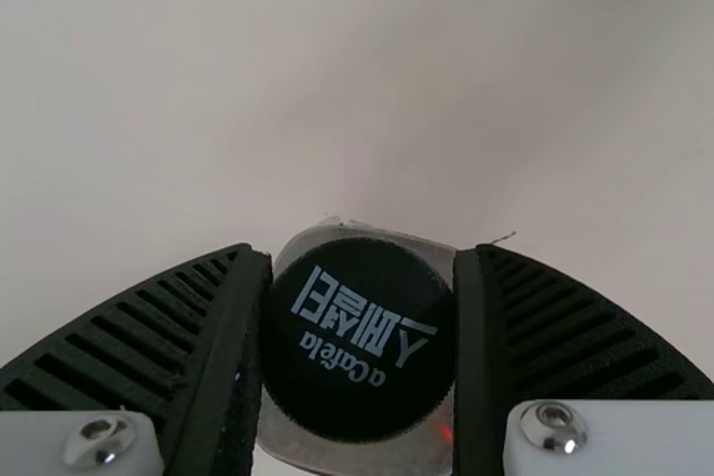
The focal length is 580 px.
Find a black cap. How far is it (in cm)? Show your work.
Location: (359, 315)
Edges: (357, 238), (357, 441)
Size in pixels = 441 - 238 = 203 px
True size: about 3.8 cm
Distance = focal length * true size / size in pixels = 580 * 3.8 / 203 = 10.9 cm
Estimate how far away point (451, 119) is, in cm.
31.3
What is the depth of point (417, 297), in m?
0.111
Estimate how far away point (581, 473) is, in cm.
6.2
